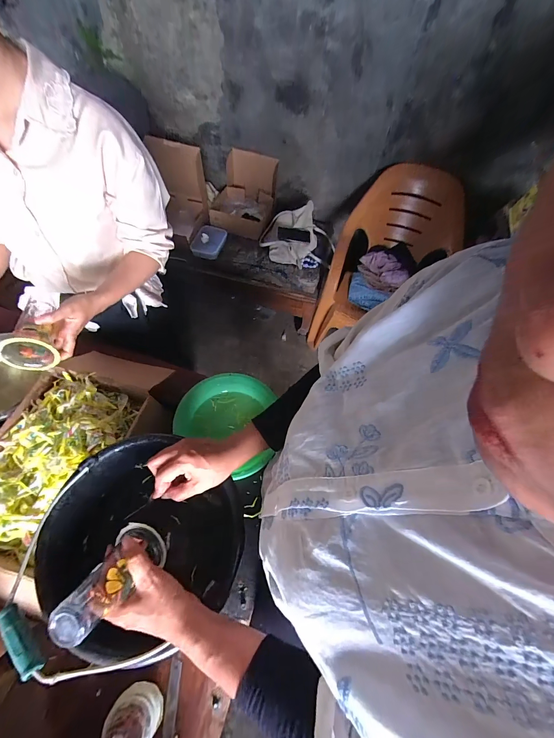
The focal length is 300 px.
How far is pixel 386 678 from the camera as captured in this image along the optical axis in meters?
0.172

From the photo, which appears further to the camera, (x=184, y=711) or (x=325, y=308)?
(x=325, y=308)

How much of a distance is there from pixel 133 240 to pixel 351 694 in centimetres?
69.8

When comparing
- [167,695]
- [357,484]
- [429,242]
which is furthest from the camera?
[429,242]

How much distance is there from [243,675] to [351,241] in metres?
1.530

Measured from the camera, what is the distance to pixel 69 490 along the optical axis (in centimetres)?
43.8

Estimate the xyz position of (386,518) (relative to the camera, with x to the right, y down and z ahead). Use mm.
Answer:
(74, 102, 202)

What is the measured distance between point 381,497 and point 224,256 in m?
1.413

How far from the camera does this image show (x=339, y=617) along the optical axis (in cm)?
19.8

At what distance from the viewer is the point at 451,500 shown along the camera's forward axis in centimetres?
17.2

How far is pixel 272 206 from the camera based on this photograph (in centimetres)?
161.6

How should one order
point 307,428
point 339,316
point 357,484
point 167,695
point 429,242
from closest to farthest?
point 357,484, point 307,428, point 167,695, point 339,316, point 429,242

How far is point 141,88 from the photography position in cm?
124.8

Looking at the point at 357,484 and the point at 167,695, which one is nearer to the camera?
the point at 357,484

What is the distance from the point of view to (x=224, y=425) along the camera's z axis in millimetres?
720

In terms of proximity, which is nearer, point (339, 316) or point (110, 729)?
point (110, 729)

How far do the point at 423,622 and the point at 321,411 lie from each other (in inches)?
6.32

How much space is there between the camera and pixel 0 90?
42.0 cm

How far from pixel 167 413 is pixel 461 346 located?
1.882 feet

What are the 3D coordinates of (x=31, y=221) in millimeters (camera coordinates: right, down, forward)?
(-425, -256, 517)

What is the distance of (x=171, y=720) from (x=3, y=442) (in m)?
0.546

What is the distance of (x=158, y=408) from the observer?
623mm

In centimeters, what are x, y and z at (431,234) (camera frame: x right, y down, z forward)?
(82.9, -72.4, 160.1)
